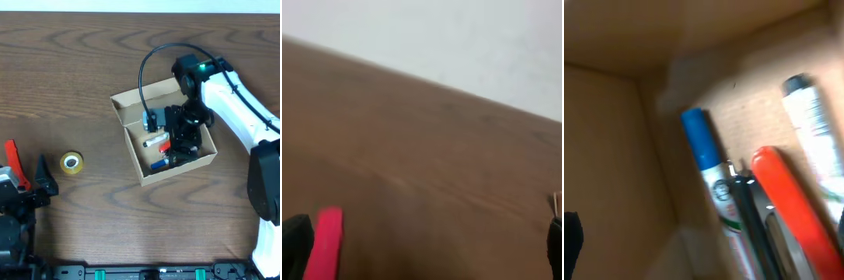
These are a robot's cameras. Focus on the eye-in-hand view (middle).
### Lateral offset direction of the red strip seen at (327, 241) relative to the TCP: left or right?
Left.

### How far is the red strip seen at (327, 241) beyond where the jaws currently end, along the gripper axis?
About 3.8 inches.

